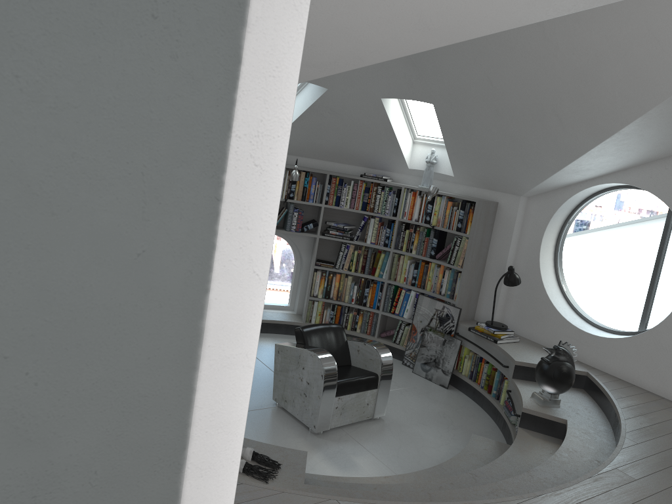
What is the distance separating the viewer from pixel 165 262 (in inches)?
53.4

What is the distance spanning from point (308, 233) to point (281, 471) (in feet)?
13.0

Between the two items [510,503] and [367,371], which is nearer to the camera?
[510,503]

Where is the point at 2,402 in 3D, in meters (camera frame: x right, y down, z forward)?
(-0.70, 0.35, 1.22)

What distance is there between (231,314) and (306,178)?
5475mm

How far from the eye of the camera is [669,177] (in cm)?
512

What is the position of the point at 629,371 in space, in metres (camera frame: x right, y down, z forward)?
(2.68, 1.25, 5.32)

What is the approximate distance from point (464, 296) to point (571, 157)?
206 cm

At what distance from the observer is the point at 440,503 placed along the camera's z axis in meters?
2.92

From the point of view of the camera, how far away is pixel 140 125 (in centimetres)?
126

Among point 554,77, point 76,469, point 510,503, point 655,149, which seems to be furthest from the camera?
point 655,149

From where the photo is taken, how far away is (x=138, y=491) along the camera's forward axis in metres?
1.45

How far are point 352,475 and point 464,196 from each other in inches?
132

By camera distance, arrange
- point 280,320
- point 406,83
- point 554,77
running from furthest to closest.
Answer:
1. point 280,320
2. point 406,83
3. point 554,77

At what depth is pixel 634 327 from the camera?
22.4 metres

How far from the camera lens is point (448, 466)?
170 inches

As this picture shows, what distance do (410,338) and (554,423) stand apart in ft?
7.43

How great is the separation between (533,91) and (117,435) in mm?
4119

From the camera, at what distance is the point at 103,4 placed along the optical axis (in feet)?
3.83

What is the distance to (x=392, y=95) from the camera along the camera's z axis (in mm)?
5855

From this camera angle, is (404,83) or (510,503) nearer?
(510,503)

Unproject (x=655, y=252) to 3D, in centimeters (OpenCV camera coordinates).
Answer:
(1264, 70, 2303)
